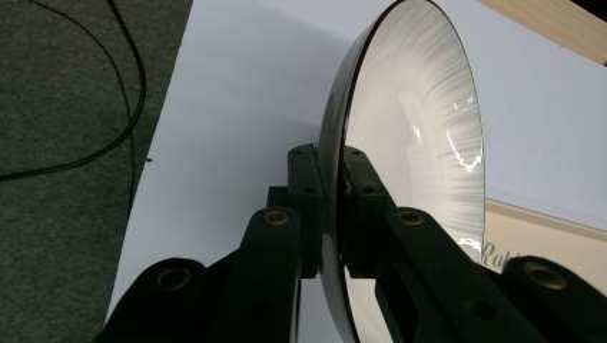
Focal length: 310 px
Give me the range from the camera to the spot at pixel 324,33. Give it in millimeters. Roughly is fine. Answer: Around 247 millimetres.
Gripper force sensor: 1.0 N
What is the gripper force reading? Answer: The gripper force reading is 1.0 N.
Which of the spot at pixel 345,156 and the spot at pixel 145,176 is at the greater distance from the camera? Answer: The spot at pixel 145,176, it's more distant.
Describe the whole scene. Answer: A black gripper pinches the side of a glossy, pale dish with a dark rim, which stands upright over a white surface. Dark carpet with black cables is visible on the left. A beige item with dark lettering lies on the right, and there is a strip of light wood in the top right corner.
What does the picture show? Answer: A black robotic gripper is holding a pale, dark-rimmed dish on its edge above a white surface.
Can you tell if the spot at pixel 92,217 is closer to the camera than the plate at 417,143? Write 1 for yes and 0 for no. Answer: 0
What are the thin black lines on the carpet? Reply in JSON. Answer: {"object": "cables"}
